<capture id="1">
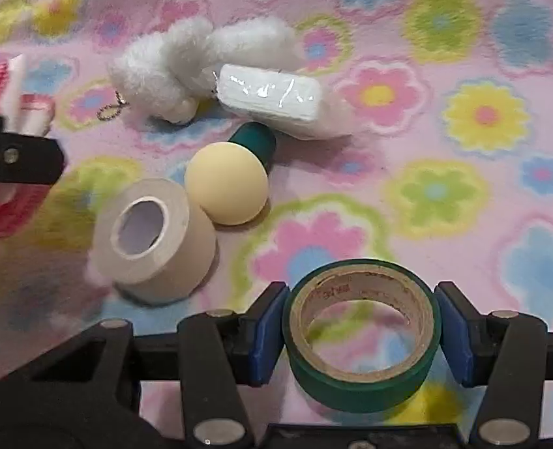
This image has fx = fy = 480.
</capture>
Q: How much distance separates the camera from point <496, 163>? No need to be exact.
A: Estimated at 0.23 m.
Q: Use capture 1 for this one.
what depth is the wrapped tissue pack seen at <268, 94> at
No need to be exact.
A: The depth is 0.23 m.
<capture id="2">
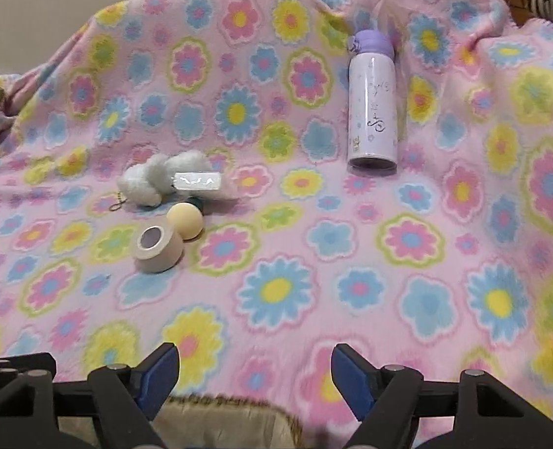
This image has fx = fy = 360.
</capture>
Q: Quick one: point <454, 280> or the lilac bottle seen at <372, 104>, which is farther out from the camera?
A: Farther: the lilac bottle seen at <372, 104>
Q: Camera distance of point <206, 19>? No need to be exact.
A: That's 0.45 m.
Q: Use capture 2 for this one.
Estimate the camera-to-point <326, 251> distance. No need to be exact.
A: The camera is 0.34 m from point <326, 251>.
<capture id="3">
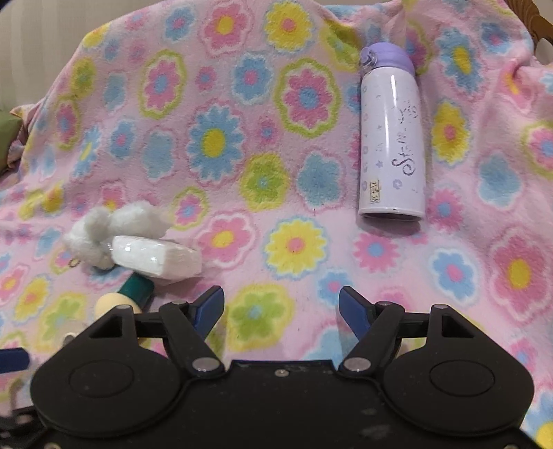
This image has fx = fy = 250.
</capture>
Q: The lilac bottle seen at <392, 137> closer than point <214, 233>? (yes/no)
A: yes
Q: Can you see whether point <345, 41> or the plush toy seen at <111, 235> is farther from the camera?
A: I'd go with point <345, 41>.
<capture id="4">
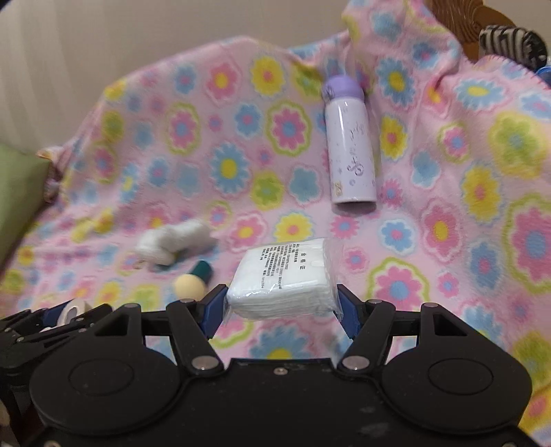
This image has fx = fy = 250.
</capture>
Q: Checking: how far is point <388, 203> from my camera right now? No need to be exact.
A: Approximately 0.33 m.
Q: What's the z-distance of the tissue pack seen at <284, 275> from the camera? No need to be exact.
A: Around 0.13 m.
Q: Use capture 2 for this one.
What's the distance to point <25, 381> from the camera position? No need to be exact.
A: 0.07 m from the camera.
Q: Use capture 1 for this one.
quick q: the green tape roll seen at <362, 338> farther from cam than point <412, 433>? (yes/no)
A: yes
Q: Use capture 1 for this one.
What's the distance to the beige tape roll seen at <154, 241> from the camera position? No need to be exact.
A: That's 0.20 m.
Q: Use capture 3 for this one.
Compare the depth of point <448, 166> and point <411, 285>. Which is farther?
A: That's point <448, 166>.
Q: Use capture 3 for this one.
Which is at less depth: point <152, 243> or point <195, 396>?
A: That would be point <195, 396>.
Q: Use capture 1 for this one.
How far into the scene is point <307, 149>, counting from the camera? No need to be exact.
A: Point <307, 149> sits about 0.26 m away.
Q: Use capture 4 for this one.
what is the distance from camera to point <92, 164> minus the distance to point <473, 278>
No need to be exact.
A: 0.18 m more distance.
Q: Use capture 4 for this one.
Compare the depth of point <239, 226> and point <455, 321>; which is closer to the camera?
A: Point <455, 321>, I think.
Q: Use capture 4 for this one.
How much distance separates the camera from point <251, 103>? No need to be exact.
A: 0.35 m, roughly.
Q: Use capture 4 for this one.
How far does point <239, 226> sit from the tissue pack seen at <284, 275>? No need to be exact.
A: My estimate is 0.25 m.
